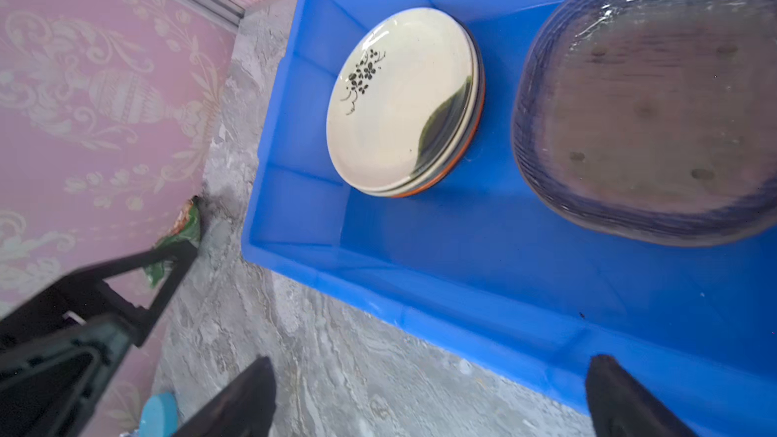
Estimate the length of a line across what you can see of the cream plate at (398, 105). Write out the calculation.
Actual size ≈ 15.3 cm
Opposite edges: (342, 177), (457, 23)
Size in pixels = √((457 - 342)² + (177 - 23)²) = 192 px
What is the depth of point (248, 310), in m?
0.424
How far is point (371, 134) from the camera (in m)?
0.308
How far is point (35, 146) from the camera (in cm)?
47.3
